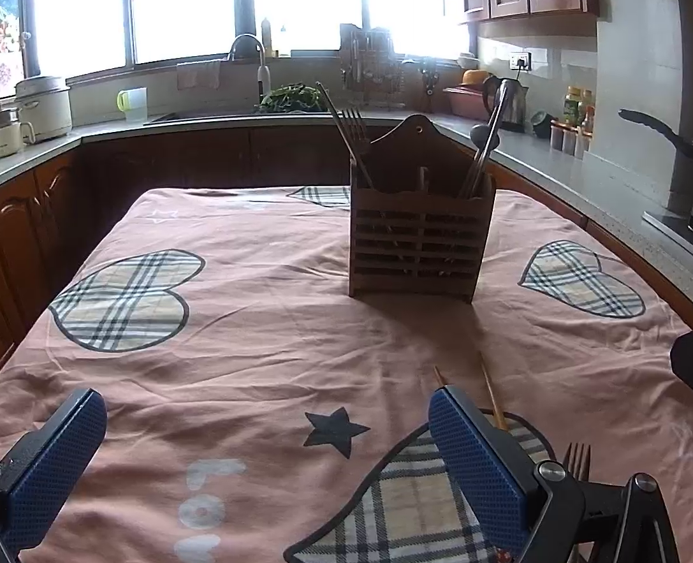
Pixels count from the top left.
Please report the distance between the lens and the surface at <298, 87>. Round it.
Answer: 157 cm
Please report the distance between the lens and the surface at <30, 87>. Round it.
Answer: 109 cm
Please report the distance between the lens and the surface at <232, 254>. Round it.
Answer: 47 cm
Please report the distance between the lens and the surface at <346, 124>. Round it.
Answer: 39 cm
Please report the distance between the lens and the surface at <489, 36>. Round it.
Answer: 176 cm
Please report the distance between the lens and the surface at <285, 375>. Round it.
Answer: 30 cm
